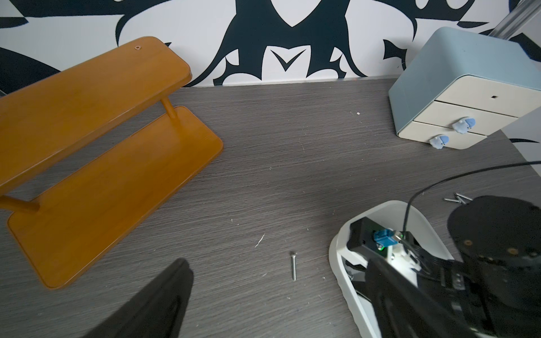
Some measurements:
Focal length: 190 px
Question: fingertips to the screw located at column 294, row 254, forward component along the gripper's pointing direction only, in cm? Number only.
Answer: 14.8

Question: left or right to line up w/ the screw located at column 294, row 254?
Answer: right

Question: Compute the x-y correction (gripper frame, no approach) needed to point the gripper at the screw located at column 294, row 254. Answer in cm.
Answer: right by 3.2; down by 17.2

